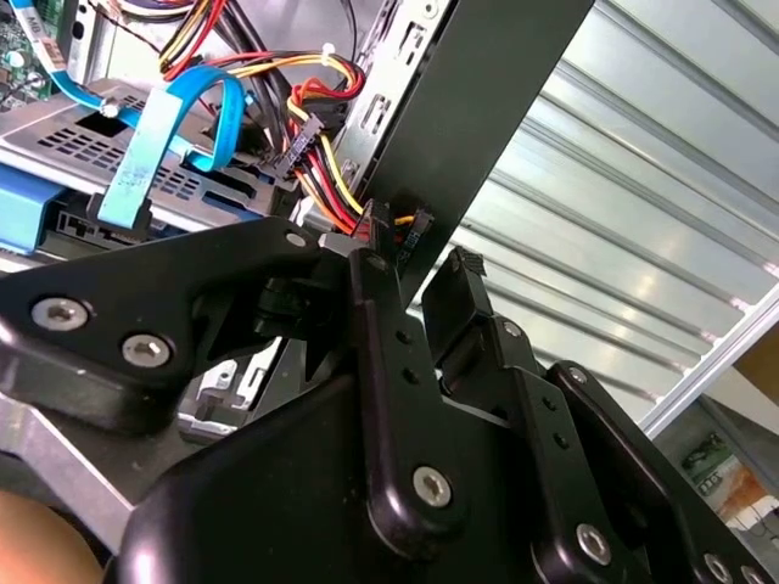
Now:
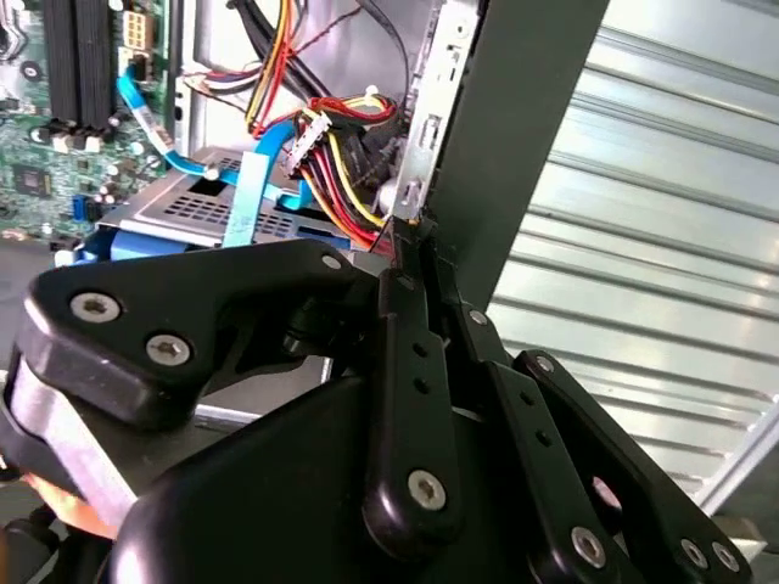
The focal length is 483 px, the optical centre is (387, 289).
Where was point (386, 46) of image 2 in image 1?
[336, 14]
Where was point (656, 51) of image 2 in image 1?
[593, 88]
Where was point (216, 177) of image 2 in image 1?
[114, 114]
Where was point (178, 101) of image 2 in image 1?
[80, 16]
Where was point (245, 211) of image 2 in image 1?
[141, 160]
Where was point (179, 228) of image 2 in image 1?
[55, 166]
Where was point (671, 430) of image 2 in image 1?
hidden
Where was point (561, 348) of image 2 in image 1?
hidden
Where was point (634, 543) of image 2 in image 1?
on the gripper
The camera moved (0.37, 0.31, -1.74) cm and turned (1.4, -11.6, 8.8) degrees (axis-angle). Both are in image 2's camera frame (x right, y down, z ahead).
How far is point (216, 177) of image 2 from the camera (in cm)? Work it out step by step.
Match in image 1: (114, 114)
Lens distortion: small
With the camera's turn undone = (114, 114) rotated by (-1.4, 11.6, -8.8) degrees = (213, 175)
Parallax in x = 213 - 216 = -3 px, too small to triangulate
Depth by eye ≈ 26.7 cm
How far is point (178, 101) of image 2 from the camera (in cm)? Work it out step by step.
Match in image 1: (80, 16)
Lens distortion: small
With the camera's turn undone = (80, 16) rotated by (-1.4, 11.6, -8.8) degrees = (174, 96)
Parallax in y = 96 - 101 = -5 px, too small to triangulate
Depth by eye ≈ 31.3 cm
